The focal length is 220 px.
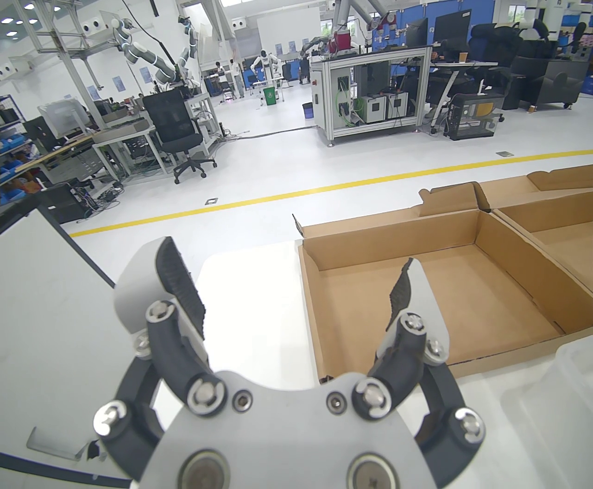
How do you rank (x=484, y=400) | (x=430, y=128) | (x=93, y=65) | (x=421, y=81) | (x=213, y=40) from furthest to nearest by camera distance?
(x=213, y=40), (x=93, y=65), (x=430, y=128), (x=421, y=81), (x=484, y=400)

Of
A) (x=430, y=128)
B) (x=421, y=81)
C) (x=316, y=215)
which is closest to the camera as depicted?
(x=316, y=215)

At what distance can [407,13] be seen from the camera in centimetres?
267.6

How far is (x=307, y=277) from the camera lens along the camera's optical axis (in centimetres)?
31.4

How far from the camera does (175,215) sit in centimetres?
223.1

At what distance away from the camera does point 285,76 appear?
5.511 metres

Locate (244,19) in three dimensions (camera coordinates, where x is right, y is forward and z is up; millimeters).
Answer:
(-1051, 4839, 5344)

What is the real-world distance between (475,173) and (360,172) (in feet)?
3.256

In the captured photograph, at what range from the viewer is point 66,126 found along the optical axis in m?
2.867

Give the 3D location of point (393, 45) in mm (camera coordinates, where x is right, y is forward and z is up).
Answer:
(1324, 2645, 2580)

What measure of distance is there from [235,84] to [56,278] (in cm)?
683.3

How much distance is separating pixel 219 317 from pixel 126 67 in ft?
16.225

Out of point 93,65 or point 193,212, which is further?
point 93,65

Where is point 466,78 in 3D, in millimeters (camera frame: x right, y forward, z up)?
(2064, 2374, 1981)

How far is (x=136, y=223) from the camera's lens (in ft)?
7.378

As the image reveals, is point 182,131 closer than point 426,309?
No

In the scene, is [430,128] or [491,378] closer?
[491,378]

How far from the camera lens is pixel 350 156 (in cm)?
252.5

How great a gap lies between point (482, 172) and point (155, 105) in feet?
11.682

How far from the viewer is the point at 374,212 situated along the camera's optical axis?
170.6cm

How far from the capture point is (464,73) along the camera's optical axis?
95.30 inches

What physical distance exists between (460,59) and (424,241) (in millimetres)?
3136

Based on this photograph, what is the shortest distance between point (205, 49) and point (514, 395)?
21.714 feet
